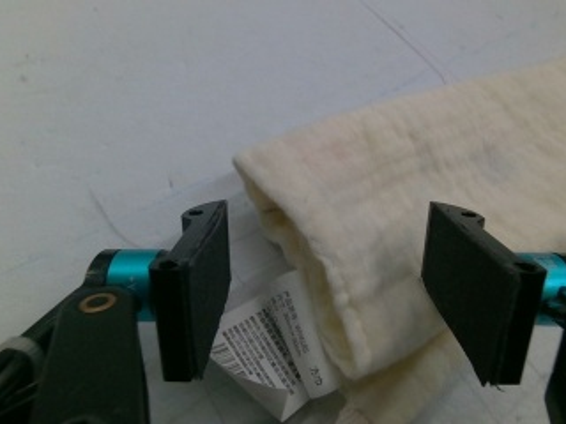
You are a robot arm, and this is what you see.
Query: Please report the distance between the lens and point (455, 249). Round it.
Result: 8 centimeters.
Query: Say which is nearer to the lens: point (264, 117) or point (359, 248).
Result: Point (359, 248).
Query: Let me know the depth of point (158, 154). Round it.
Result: 13 centimeters.
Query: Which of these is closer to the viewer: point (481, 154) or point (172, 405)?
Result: Point (172, 405).
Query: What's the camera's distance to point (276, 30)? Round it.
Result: 17 centimeters.
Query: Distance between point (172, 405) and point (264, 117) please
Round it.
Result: 10 centimeters.
